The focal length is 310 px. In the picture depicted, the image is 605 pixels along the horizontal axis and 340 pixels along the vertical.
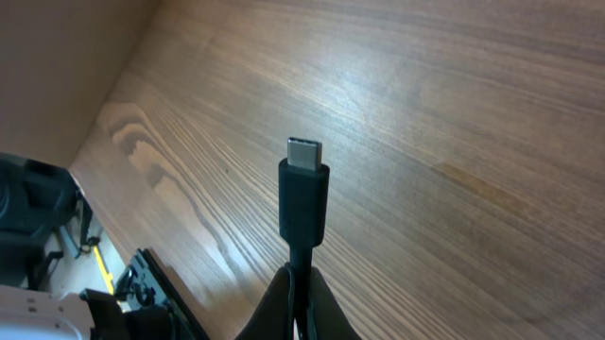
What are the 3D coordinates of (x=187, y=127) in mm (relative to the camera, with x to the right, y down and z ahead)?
(-203, -75, 556)

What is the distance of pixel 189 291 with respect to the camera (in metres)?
0.46

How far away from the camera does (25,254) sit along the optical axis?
2.22 m

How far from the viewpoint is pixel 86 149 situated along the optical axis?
726mm

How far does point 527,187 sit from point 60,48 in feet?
2.71

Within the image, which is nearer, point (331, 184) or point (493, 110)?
point (493, 110)

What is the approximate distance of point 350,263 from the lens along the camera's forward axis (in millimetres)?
352

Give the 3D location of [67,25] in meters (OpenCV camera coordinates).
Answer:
(-0.467, -0.291, 0.611)

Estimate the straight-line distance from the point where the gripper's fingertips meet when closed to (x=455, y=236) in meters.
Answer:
0.27

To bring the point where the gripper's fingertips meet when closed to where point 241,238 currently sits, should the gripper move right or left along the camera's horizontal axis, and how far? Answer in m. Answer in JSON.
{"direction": "left", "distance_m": 0.082}

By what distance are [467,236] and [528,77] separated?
0.567 feet

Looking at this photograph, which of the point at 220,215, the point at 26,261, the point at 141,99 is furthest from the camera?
the point at 26,261

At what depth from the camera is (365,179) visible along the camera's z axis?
1.203 feet

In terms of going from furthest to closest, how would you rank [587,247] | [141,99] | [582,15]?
[141,99]
[582,15]
[587,247]

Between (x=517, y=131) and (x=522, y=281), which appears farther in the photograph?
(x=517, y=131)

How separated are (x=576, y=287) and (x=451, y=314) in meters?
0.10

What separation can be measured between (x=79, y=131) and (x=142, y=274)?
0.45 m

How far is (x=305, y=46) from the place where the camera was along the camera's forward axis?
46.4 cm

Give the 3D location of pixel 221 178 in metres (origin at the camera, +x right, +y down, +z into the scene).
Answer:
(-0.122, 0.014, 0.483)

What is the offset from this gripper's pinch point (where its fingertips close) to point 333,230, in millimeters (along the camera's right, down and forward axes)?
(41, 40, 277)

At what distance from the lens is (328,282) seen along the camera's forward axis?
36.0 cm

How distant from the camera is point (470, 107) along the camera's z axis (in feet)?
1.08

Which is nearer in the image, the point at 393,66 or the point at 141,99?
the point at 393,66

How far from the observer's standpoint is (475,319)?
0.28 m

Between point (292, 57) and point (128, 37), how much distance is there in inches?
18.18

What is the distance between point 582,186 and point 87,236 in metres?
2.51

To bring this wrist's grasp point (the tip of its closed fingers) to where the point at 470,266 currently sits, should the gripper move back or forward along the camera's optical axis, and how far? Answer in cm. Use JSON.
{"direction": "forward", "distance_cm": 19.9}
